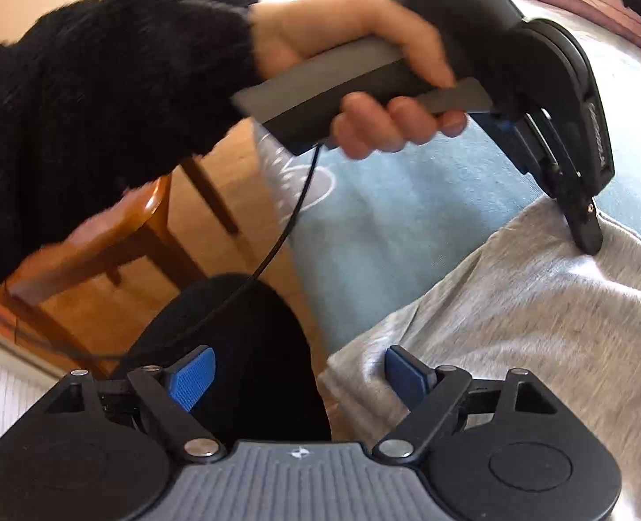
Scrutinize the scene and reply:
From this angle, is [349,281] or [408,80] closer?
[408,80]

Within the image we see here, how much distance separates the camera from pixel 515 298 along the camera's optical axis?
156 mm

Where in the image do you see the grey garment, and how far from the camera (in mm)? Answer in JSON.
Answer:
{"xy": [532, 317], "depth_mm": 147}

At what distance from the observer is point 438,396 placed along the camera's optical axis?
7.7 cm

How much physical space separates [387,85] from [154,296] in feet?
3.67

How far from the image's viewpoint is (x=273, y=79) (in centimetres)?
13.8

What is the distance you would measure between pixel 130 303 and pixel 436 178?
115.1 centimetres

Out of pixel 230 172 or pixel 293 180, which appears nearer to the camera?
pixel 293 180

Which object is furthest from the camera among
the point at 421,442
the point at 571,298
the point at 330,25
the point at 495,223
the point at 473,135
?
the point at 473,135

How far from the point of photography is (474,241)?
0.20 metres

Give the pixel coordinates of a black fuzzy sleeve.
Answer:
[89,104]

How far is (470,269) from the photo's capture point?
0.570 ft

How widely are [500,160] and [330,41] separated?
0.18 metres

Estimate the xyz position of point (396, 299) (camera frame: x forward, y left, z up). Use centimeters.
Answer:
(18.8, -4.4, -2.3)

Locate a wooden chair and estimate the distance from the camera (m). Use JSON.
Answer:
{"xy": [112, 246], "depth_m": 0.410}

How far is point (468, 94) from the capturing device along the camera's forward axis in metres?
0.14

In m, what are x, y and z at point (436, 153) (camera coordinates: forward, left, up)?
(0.257, -0.099, 0.090)

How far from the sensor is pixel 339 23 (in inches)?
4.84

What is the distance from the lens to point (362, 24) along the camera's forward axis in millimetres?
122

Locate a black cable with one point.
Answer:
(293, 219)

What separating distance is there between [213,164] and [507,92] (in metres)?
1.31
